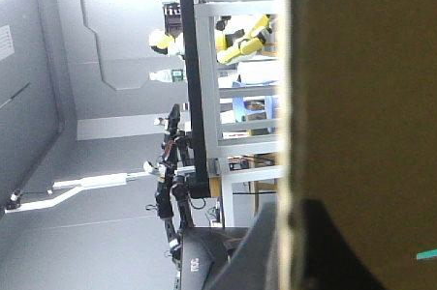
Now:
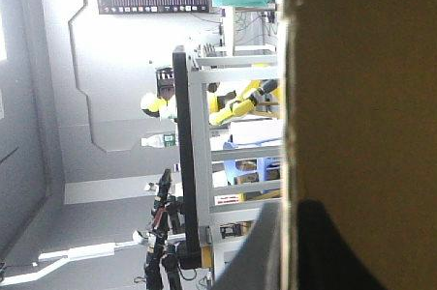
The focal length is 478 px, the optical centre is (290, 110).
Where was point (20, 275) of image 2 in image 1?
[36, 201]
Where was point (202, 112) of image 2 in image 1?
[209, 49]
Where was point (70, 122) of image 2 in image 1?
[79, 59]
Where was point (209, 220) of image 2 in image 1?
[218, 153]
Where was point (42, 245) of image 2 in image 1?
[56, 176]
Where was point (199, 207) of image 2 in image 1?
[207, 140]
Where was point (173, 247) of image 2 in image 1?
[183, 178]
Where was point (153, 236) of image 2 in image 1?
[163, 166]
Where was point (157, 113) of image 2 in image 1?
[165, 50]
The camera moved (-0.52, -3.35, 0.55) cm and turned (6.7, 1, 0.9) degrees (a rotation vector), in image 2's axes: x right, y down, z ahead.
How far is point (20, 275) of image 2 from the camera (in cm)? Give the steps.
Same point in image 1: (36, 201)
Lens distortion: too large to triangulate
Depth by eye ≈ 226.7 cm
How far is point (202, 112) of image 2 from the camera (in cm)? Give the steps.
Same point in image 1: (209, 49)
Lens distortion: small
Corrected for the turn = (209, 49) rotated by (-6.7, -1, -0.9) degrees = (201, 106)
Disparity in y = 106 − 112 = -6 px, too small to triangulate
Depth by eye ≈ 195.0 cm
